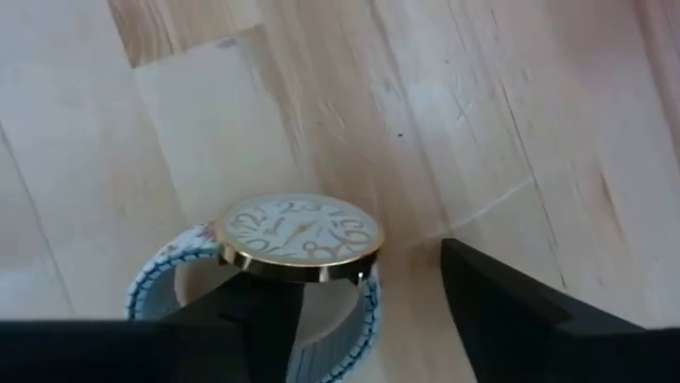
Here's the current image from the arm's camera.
Distance of the spot at pixel (209,266) from the lens, in millimeters?
=> 106
Work out how far the spot at pixel (109,52) is from the spot at pixel (426,172). Measure in millimeters.
=> 106
Is it more than 60 mm from the camera to the spot at pixel (426,172)? Reply YES or NO.
=> YES.
How distant is the spot at pixel (574,21) from the spot at pixel (278,229), in millimeters?
=> 112
What is the distance between the camera and the spot at pixel (629,112), in millimeters?
=> 110
Along the viewing direction, how far away is the spot at pixel (574,21), in millimeters?
=> 109
